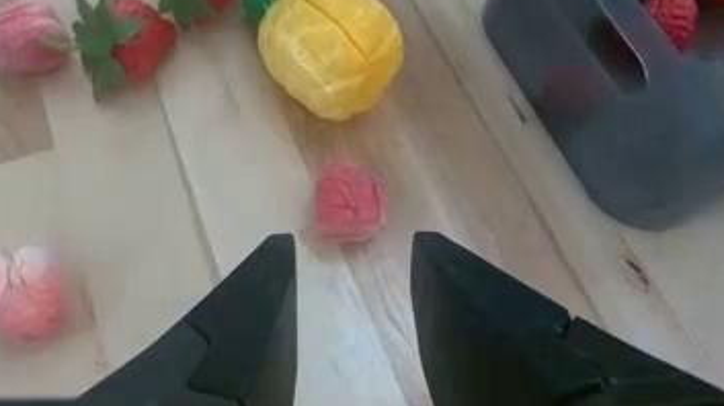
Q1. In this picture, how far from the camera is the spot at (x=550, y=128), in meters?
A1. Depth: 0.278 meters.

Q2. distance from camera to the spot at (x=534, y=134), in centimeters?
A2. Looks like 28.1 centimeters.

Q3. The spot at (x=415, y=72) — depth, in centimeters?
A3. Depth: 28.2 centimeters.

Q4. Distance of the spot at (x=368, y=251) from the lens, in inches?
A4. That's 9.7 inches.

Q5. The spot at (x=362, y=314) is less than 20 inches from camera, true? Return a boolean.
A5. True

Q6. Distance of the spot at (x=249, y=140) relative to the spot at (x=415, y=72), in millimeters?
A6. Looks like 78 millimeters.

